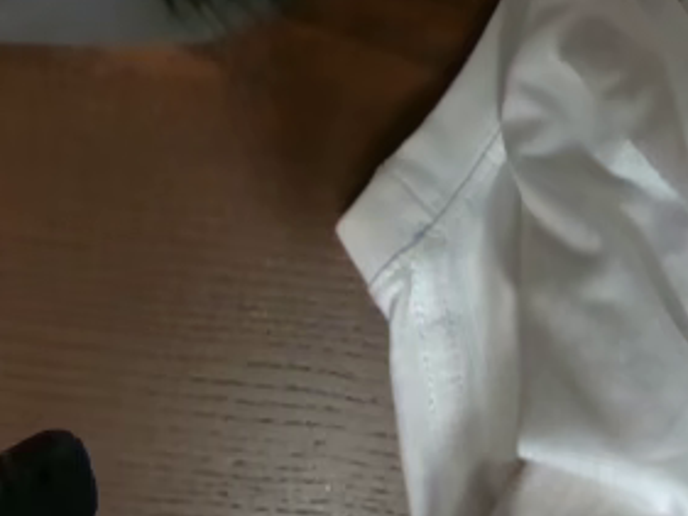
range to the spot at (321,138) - 8 inches
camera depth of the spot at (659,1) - 7 inches
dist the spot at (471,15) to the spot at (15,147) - 5 inches
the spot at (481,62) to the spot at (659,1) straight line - 2 inches
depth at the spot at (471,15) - 8 inches
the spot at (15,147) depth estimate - 9 inches
